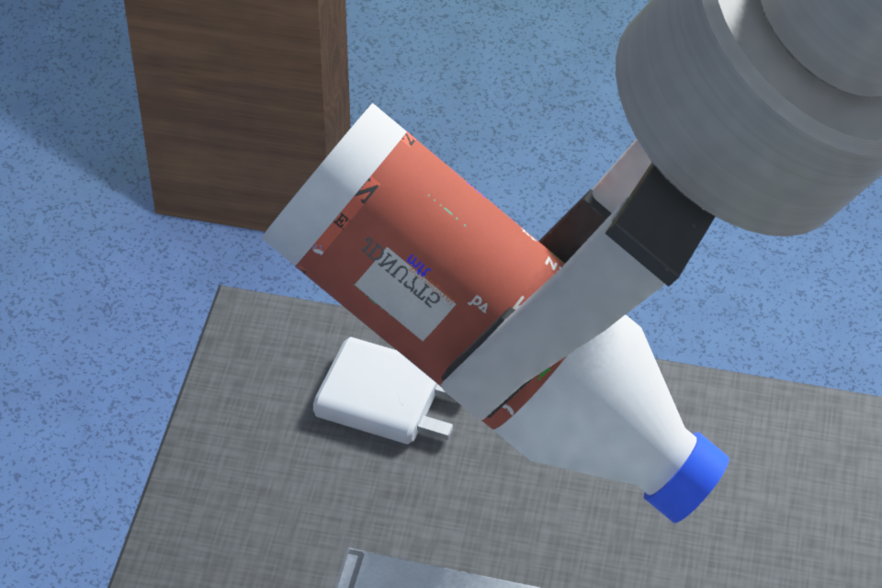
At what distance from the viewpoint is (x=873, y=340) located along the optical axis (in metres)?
2.097

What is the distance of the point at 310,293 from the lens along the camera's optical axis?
2132 millimetres

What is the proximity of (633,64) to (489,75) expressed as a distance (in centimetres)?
174.5

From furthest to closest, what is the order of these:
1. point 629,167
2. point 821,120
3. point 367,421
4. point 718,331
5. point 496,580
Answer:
1. point 718,331
2. point 367,421
3. point 629,167
4. point 496,580
5. point 821,120

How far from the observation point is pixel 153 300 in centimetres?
212.5

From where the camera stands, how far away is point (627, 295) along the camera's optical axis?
602 mm

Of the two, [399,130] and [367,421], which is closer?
[399,130]

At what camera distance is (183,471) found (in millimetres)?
925

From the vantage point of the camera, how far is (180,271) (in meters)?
2.150

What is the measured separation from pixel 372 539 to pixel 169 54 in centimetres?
118.0

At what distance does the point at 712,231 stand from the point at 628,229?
1.624m

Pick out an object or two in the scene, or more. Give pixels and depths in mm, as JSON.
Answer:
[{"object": "bottle", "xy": [457, 284], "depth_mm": 692}]

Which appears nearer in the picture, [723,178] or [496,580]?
[723,178]

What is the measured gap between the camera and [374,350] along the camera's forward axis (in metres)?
0.952

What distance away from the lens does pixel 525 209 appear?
2.208m

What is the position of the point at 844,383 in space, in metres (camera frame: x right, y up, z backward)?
(0.397, -0.088, -2.061)

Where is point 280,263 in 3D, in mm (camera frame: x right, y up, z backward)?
(-165, 32, -2158)

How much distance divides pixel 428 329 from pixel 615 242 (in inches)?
4.95
